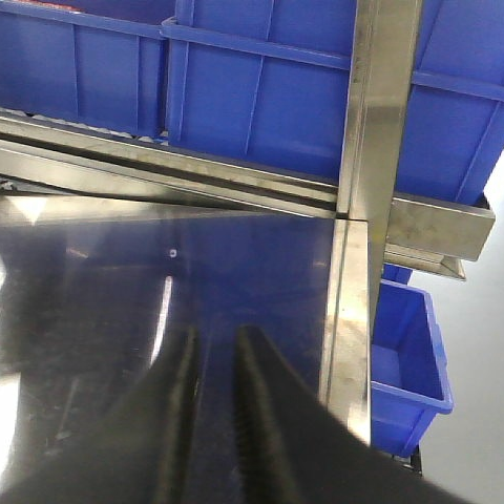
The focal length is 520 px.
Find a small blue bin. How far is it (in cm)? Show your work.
Location: (408, 362)
Edge pixels: (410, 287), (412, 450)
Size in pixels = sqrt((412 - 410)**2 + (450 - 287)**2) = 163 px
Physical size ~ 38.2 cm
Distance = focal length * physical size / size in pixels = 520 * 38.2 / 163 = 121.9 cm
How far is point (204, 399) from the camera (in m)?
0.40
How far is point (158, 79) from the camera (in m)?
0.76
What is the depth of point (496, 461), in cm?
128.0
